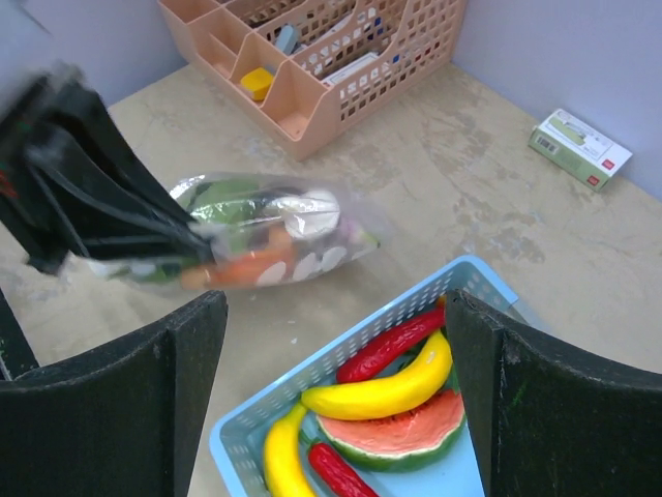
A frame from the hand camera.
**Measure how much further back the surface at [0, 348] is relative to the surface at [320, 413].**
70 mm, approximately.

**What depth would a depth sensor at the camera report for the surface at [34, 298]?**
479 mm from the camera.

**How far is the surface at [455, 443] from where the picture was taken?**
I'd estimate 393 mm.

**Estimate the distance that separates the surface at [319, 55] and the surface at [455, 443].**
About 512 mm, straight-line.

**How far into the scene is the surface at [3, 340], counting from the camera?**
That's 462 mm.

